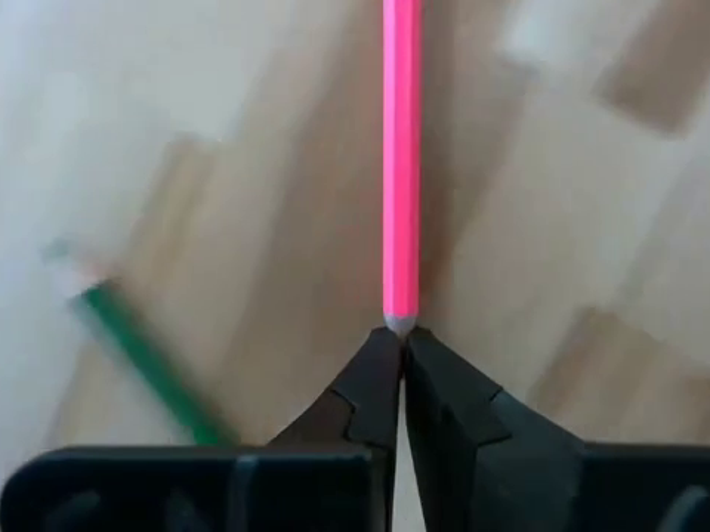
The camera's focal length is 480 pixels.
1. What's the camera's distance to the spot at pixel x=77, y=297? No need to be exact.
about 11 cm
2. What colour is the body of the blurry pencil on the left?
Green
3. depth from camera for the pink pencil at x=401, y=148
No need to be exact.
about 10 cm
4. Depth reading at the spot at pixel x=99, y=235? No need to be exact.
about 11 cm
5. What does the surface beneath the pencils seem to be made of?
Wood
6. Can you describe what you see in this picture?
My dark gripper's closed jaws are at the tip of a bright pink pencil, with a blurry green pencil off to the left on a wood-patterned surface.
